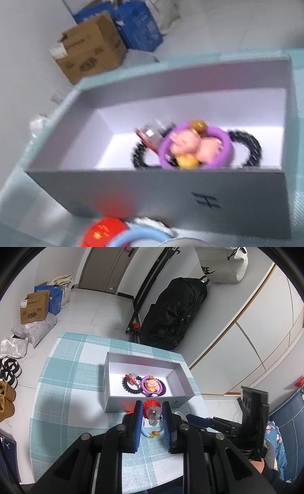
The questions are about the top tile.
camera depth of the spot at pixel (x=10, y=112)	1.083 metres.
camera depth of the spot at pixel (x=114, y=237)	0.184 metres.
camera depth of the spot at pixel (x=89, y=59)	1.180 metres.
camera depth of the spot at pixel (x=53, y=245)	0.213 metres.
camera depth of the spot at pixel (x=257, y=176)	0.109 metres.
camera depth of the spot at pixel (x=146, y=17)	1.407 metres.
